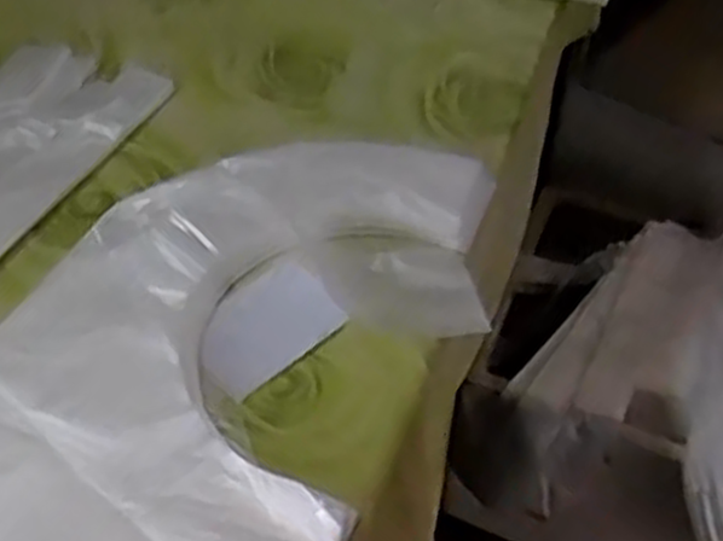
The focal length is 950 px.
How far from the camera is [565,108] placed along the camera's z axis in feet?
3.835

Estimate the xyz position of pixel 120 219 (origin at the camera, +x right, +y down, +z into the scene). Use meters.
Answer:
(-0.134, -0.029, 0.522)

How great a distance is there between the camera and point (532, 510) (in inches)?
40.18

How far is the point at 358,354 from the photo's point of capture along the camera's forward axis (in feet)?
1.651

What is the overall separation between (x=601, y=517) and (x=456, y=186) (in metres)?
0.619

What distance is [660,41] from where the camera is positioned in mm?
1385

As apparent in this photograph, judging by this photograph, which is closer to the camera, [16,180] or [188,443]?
[188,443]

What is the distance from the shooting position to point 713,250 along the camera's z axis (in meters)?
1.042

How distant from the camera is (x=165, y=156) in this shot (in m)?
0.610

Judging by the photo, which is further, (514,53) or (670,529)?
(670,529)

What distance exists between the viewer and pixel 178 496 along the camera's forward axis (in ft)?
1.394

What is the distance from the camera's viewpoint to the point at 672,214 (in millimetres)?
1240

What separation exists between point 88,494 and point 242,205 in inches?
6.92

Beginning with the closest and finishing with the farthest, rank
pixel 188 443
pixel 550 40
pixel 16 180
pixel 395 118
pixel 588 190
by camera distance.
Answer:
pixel 188 443, pixel 16 180, pixel 395 118, pixel 550 40, pixel 588 190

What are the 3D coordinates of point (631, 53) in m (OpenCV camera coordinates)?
(0.381, -0.308, 1.366)

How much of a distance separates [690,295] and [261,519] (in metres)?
0.739

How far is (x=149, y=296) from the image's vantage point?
0.500 metres

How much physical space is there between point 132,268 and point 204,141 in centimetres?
14.3

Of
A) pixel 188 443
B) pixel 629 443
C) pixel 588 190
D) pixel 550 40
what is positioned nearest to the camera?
pixel 188 443

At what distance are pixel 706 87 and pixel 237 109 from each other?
988 mm

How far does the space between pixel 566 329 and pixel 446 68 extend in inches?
17.96

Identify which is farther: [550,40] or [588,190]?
[588,190]

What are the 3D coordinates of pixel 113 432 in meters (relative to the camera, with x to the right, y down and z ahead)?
(-0.118, 0.077, 0.447)
